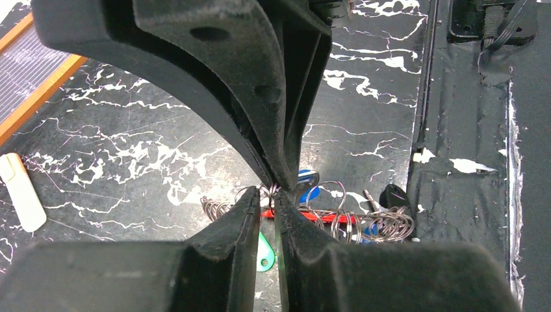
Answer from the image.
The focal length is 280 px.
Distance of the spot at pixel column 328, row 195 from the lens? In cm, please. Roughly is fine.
The spot at pixel column 328, row 195 sits about 24 centimeters away.
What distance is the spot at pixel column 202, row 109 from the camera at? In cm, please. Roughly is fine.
Its depth is about 10 centimeters.
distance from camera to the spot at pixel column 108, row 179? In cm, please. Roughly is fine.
31 centimeters from the camera.
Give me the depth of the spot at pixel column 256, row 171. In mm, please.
The depth is 133 millimeters.
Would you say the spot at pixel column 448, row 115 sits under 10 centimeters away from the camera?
no
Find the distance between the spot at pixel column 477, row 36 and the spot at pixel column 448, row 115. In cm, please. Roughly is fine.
That's roughly 9 centimeters.
